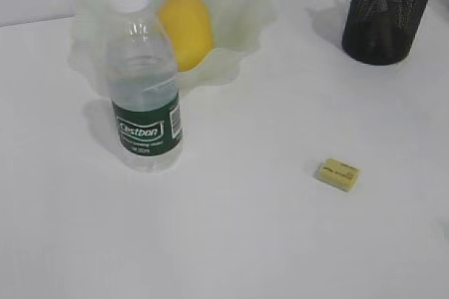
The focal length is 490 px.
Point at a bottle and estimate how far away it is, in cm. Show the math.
Location: (141, 61)
Opposite edges: (109, 87), (176, 82)
Apparent size = sqrt((176 - 109)^2 + (87 - 82)^2) = 67 px
Real size ≈ 5.4 cm
Distance = focal length * real size / apparent size = 490 * 5.4 / 67 = 39.5 cm
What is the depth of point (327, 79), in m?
0.545
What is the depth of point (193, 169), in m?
0.468
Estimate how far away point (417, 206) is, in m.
0.437
